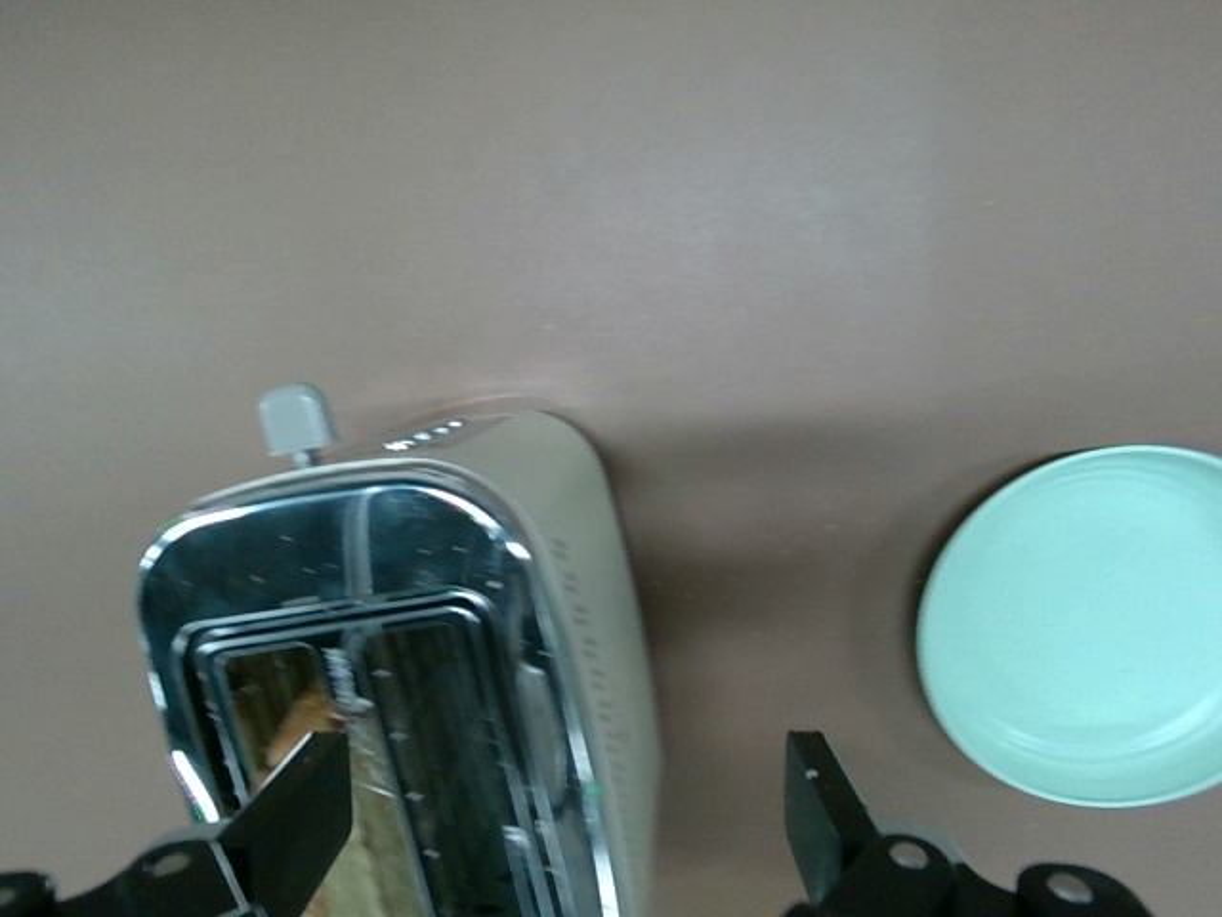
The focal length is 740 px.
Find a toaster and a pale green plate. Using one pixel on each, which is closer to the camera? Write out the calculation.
Toaster: at (417, 593), depth ≈ 24.1 cm
Pale green plate: at (1072, 621), depth ≈ 39.8 cm
Comparison: 24.1 < 39.8
Answer: toaster
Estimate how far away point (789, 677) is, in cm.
42.5
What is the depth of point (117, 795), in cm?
48.8
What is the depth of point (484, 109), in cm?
38.3
